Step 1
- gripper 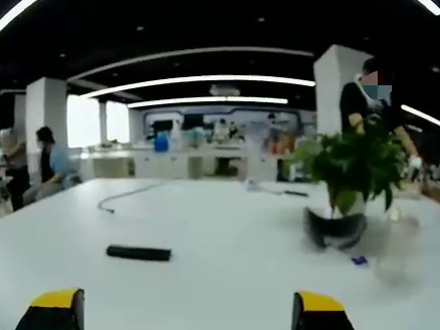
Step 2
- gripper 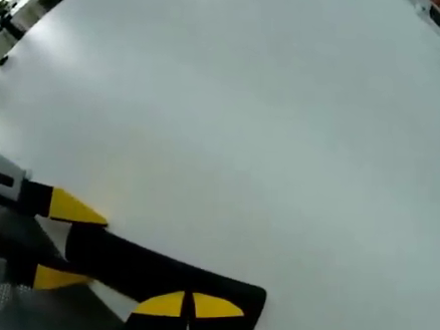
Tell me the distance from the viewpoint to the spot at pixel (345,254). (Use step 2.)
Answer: Roughly 12.5 cm from the viewpoint.
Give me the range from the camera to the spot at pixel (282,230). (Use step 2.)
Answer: 13.4 cm from the camera.
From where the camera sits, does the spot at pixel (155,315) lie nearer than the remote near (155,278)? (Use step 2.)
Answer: Yes
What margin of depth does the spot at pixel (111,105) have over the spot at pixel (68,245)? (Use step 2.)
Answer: I'd say 5.8 cm.
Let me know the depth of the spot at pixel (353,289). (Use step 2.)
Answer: It's about 11.5 cm away.
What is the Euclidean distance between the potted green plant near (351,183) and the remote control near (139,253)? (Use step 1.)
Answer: About 51.8 cm, straight-line.
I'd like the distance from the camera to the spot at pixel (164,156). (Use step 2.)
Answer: Its depth is about 15.7 cm.
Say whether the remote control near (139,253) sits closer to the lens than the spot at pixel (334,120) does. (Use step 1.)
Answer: Yes
